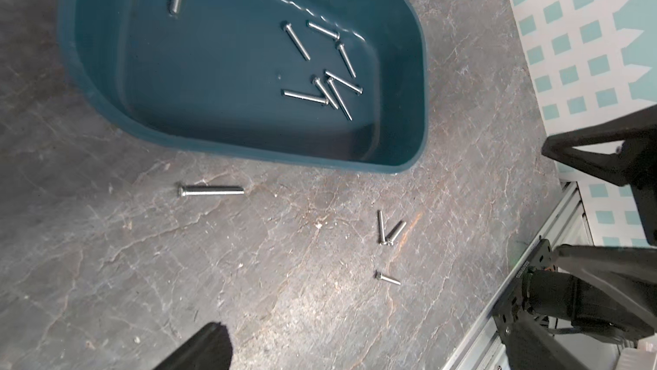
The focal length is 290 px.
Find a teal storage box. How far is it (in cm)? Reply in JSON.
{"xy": [415, 71], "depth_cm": 28.4}
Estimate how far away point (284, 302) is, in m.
0.238
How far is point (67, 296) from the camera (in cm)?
16.6
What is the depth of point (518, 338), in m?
0.091
